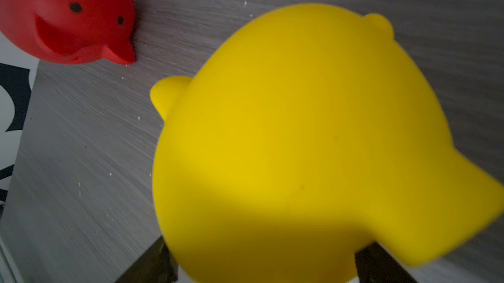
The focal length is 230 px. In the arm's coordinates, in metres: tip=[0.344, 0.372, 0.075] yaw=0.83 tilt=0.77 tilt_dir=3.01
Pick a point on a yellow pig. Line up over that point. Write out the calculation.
Yellow pig: pixel (304, 139)
Where the gripper would land: (318, 213)
Gap right in the image ≈ 0.025 m, after correcting for the viewing angle (in raw pixels, the point is left of the landing spot)
Gap up in the image ≈ 0.039 m
Image right, in the arm's axes = (cos(yaw), sin(yaw)) = (cos(0.83), sin(0.83)) = (0.675, 0.738)
Image up, in the arm's axes = (-sin(yaw), cos(yaw)) = (-0.738, 0.675)
Move = gap right * image right + gap up * image up = 0.025 * (0.675, 0.738) + 0.039 * (-0.738, 0.675) = (-0.012, 0.045) m
Goal = tip + move = (0.344, 0.372) + (-0.012, 0.045) = (0.332, 0.417) m
Distance to move = sqrt((-0.012)^2 + 0.045^2) = 0.047 m
Lined up before moving (within 0.02 m)? 0.047 >= 0.02, so no
